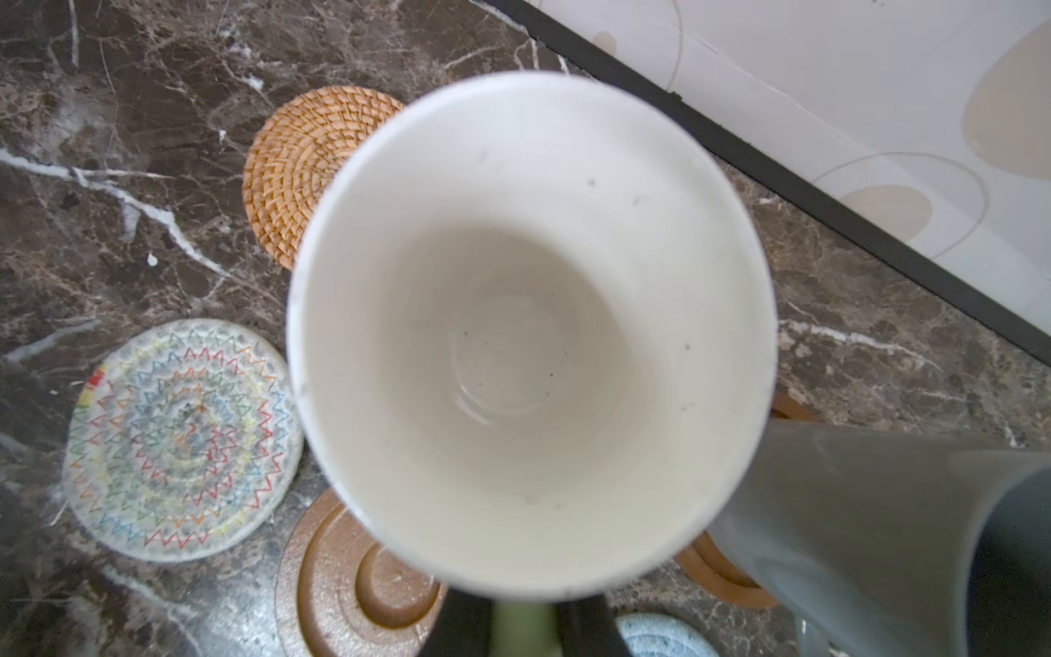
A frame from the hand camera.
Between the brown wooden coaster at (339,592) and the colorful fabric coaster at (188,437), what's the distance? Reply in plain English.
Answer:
102 millimeters or so.
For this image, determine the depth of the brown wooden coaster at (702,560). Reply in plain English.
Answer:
Somewhere near 195 millimeters.
